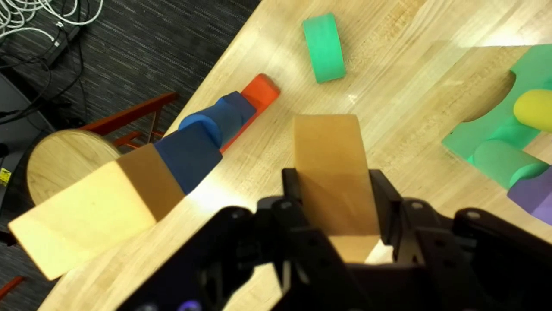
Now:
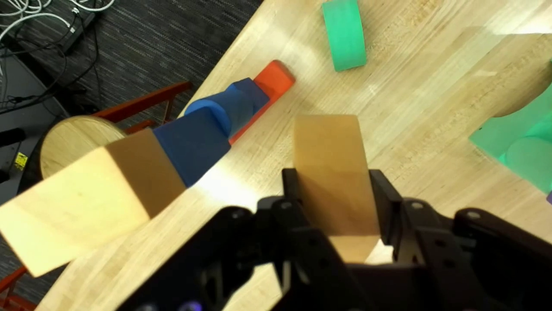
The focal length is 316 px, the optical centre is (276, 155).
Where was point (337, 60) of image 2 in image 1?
[318, 72]
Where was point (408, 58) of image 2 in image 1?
[383, 70]
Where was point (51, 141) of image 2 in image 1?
[38, 156]
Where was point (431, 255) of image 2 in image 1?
on the gripper
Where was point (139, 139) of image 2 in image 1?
[142, 153]
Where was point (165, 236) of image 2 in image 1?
[158, 245]
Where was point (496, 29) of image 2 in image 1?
[461, 42]
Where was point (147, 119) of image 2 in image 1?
[134, 131]
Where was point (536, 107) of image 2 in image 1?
[498, 112]
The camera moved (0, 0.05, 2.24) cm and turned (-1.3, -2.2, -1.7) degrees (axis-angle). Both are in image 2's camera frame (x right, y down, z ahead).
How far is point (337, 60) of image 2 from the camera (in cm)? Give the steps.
Same point in image 1: (318, 72)
Lens distortion: small
Corrected for the turn = (318, 72) rotated by (1.3, 2.2, 1.7) degrees = (333, 65)
Parallax in y = 65 − 60 = 5 px, too small to triangulate
Estimated depth ≈ 36.3 cm
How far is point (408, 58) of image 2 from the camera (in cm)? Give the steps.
Same point in image 1: (383, 70)
Lens distortion: small
Corrected for the turn = (383, 70) rotated by (1.3, 2.2, 1.7) degrees = (400, 64)
Parallax in x = 400 − 408 = -8 px, too small to triangulate
Estimated depth ≈ 38.0 cm
